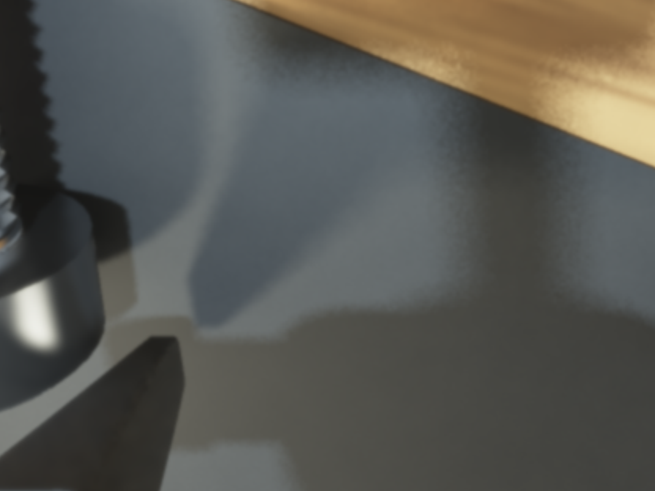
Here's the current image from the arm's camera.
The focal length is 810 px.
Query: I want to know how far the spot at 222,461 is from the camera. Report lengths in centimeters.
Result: 16.1 centimeters
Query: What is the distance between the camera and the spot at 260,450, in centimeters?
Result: 15.8 centimeters
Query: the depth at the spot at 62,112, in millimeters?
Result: 127 millimeters
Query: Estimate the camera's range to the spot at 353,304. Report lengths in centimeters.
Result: 14.0 centimeters
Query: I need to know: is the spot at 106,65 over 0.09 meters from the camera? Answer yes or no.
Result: yes
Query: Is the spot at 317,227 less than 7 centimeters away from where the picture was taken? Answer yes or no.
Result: no
